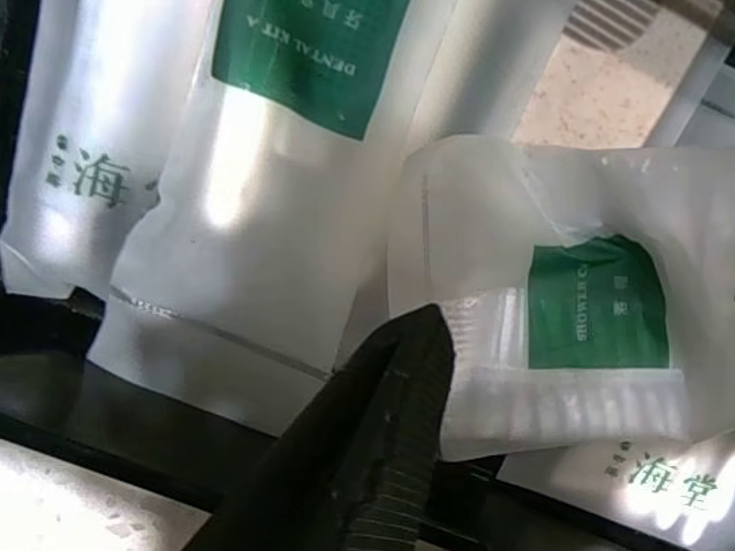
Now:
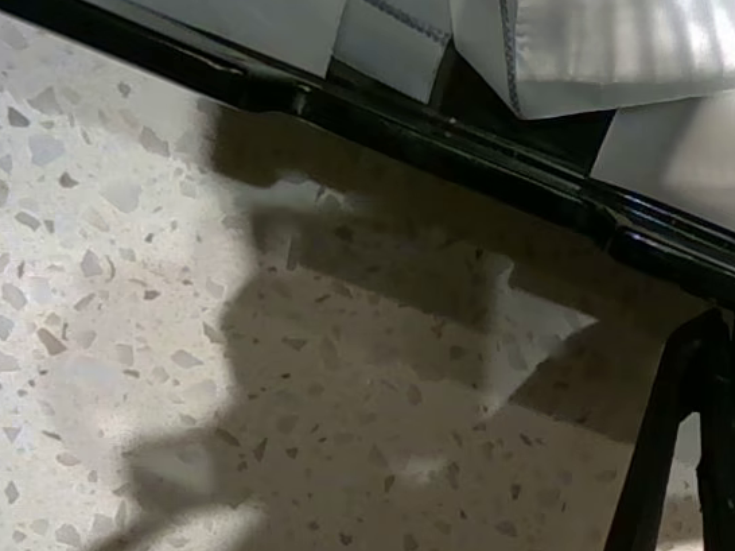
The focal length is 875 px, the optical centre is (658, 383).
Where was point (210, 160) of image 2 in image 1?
hidden
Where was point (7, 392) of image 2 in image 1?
hidden
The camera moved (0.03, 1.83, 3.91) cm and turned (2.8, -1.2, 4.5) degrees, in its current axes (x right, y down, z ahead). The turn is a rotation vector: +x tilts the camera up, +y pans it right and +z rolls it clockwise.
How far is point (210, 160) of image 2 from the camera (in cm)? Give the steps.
Match in image 1: hidden, so can't triangulate
Depth ≈ 14.9 cm
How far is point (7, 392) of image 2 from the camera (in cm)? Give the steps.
Match in image 1: hidden, so can't triangulate
Depth ≈ 15.5 cm
